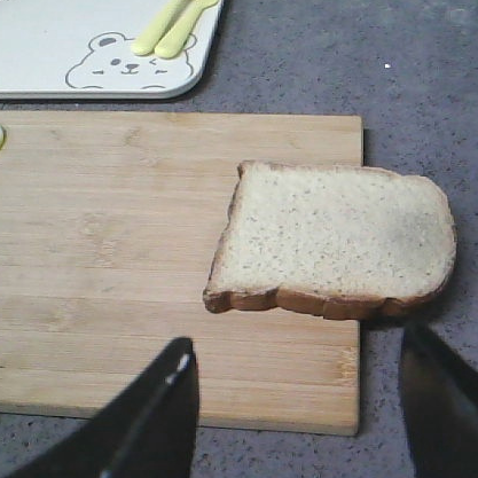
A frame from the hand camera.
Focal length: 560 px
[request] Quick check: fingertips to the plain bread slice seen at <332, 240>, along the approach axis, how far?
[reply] 21.0 cm
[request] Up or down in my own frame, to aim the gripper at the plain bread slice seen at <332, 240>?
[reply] Down
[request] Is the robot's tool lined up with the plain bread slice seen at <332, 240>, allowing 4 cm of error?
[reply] No
